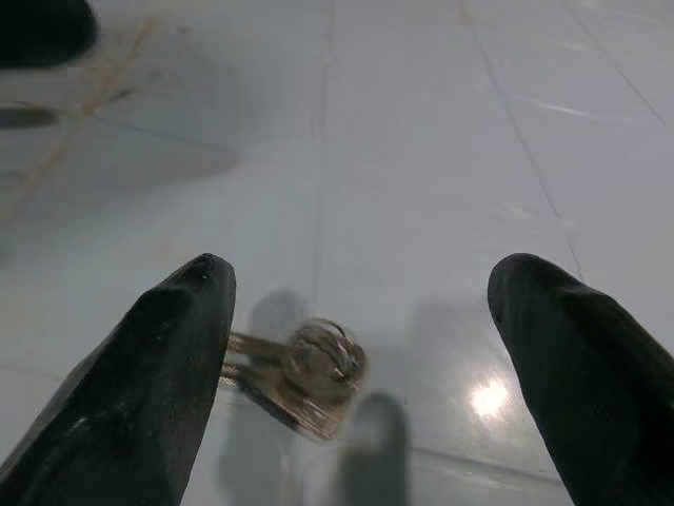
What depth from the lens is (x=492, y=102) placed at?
0.780 ft

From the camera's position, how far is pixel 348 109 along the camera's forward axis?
0.212m

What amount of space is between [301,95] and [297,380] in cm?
14.9

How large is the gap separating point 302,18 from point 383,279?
7.77 inches

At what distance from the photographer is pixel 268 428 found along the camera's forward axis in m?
0.111

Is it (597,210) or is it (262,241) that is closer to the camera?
(262,241)

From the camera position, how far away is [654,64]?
30.7cm

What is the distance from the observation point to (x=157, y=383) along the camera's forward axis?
0.061m

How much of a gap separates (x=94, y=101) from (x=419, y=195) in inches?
5.70

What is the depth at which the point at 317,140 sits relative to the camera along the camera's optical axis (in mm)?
192

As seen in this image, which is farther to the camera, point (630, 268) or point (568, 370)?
point (630, 268)

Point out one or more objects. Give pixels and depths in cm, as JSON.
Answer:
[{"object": "keys", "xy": [300, 369], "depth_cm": 11.6}]

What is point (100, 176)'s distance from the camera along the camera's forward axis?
15.8 centimetres

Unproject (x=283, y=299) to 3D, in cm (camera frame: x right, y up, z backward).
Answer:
(-1.7, -1.6, -13.7)

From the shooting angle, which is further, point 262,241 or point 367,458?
point 262,241

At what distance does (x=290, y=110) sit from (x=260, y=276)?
0.098m

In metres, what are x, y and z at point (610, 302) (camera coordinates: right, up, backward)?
(0.047, -0.009, -0.073)

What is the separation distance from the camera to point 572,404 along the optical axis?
0.234 feet
